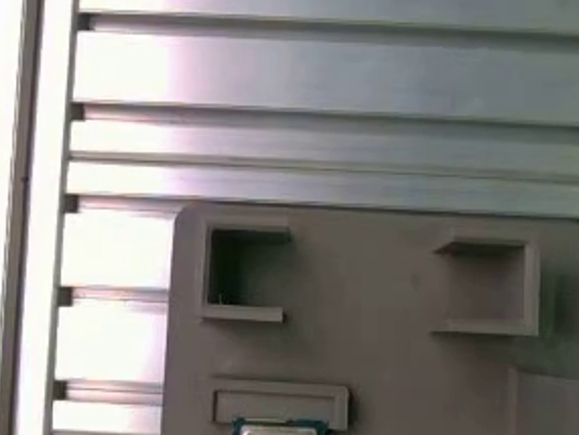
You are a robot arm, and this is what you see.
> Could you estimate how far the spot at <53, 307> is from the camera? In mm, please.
roughly 339 millimeters
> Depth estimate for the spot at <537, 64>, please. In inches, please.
roughly 14.0 inches
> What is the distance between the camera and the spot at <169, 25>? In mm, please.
roughly 359 millimeters
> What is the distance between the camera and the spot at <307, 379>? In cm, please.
roughly 32.8 centimeters
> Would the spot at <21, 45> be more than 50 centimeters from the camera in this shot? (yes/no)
no
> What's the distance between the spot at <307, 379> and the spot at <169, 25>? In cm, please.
roughly 16.5 centimeters
